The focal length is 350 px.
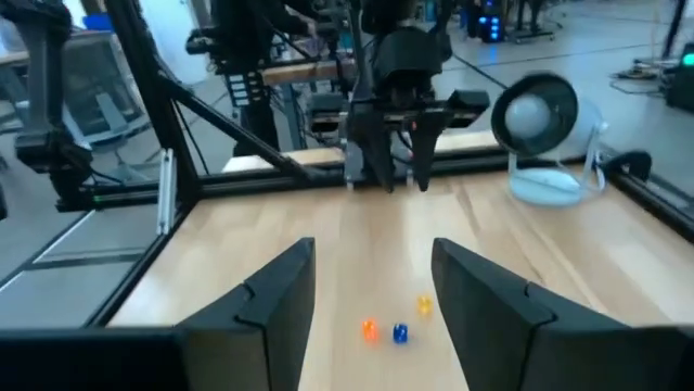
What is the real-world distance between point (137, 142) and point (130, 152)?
140 mm

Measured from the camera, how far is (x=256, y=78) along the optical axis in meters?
1.84

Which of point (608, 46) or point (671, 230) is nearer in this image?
point (671, 230)

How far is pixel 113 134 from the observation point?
90.17 inches

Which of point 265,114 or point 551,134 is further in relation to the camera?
point 265,114

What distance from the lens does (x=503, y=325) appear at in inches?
2.70

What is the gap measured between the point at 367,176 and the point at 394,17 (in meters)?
0.33

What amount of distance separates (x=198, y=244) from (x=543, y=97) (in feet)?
1.76

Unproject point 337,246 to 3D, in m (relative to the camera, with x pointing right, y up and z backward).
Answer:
(-0.011, -0.073, -0.498)

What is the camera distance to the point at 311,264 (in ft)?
0.29

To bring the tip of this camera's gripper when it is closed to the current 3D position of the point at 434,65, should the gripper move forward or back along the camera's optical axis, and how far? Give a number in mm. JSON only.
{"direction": "forward", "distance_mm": 212}

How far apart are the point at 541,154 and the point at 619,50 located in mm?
4679

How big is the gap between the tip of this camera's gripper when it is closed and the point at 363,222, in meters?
0.43

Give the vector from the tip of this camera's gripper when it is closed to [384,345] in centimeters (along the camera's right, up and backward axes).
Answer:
(2.8, -13.2, -24.0)

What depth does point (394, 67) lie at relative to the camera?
12.47 inches

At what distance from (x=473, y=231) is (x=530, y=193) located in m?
0.13

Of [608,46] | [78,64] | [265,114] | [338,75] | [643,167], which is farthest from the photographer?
[608,46]

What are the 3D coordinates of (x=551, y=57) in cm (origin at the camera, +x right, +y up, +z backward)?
(226.1, 150.6, -385.3)

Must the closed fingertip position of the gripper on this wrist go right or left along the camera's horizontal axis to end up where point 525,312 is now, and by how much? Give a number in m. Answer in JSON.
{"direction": "right", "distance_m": 0.022}

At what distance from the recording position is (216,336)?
4.0 centimetres

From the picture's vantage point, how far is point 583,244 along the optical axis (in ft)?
1.44

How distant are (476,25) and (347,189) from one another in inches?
200.72

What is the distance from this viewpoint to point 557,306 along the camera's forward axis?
6.6 centimetres

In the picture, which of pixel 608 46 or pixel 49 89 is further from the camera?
pixel 608 46

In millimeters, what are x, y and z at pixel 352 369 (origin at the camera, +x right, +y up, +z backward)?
(7, -165, -330)

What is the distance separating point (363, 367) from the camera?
33.1 cm

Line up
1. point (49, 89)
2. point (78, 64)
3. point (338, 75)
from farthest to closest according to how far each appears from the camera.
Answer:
1. point (78, 64)
2. point (338, 75)
3. point (49, 89)
